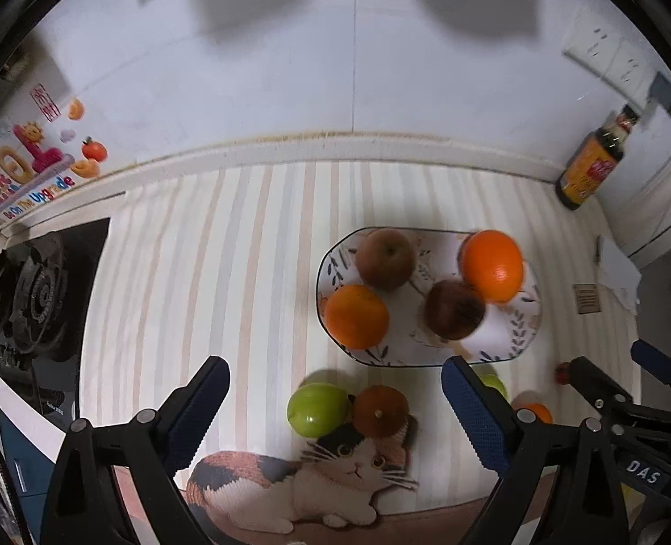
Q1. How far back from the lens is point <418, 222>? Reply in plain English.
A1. About 13.8 inches from the camera.

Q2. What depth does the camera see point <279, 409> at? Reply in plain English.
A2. 10.5 inches.

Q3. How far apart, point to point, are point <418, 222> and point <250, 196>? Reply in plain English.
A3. 9.4 inches

